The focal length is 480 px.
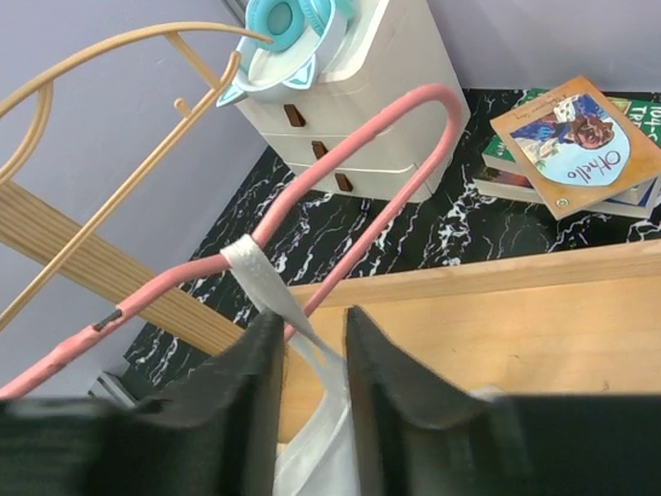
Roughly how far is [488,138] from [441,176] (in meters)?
0.09

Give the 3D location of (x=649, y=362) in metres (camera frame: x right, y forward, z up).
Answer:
(0.317, 0.473, -0.113)

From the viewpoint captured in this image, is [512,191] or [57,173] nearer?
[512,191]

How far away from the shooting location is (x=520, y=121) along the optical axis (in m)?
0.65

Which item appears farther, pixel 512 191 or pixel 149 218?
pixel 149 218

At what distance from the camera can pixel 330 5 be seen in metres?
0.58

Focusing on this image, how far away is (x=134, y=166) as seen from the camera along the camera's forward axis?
2.813 feet

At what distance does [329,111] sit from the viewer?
62.6 cm

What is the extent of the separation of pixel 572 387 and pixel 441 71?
0.46 meters

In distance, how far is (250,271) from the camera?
12.4 centimetres

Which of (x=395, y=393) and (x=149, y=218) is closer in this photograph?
(x=395, y=393)

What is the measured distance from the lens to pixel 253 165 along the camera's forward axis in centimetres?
102.7

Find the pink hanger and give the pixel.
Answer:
(360, 138)

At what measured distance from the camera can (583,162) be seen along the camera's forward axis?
1.853ft

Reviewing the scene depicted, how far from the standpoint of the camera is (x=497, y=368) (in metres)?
0.54

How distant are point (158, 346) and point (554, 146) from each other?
724mm

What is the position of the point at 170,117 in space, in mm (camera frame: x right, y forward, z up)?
(-301, 882, 244)

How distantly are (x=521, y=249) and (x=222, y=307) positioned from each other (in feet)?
1.64
